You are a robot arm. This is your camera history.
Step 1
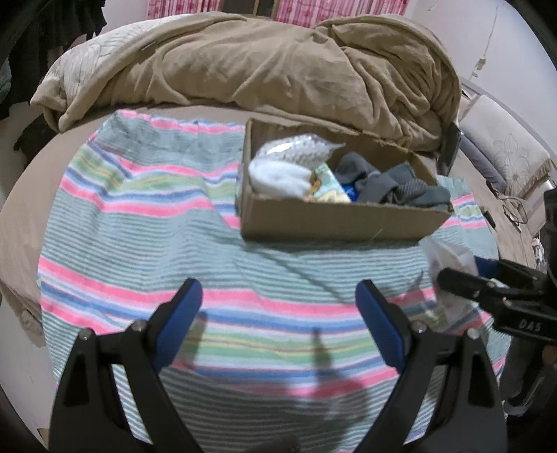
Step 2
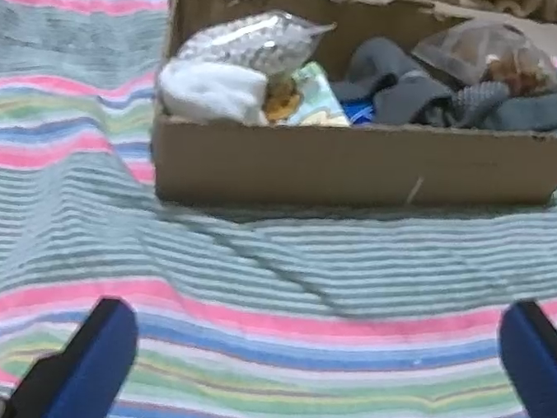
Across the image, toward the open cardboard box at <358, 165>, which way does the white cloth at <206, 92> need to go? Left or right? right
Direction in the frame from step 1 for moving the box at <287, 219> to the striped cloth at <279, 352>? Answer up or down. down
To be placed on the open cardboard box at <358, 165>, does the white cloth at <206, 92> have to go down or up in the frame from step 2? down
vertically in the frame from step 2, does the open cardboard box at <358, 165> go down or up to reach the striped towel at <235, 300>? down
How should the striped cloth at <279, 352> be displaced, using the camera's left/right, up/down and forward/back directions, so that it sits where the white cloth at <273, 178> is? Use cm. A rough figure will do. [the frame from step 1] left: 0, then up: 13, then forward: 1
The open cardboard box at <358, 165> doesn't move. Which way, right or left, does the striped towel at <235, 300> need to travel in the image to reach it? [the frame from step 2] right
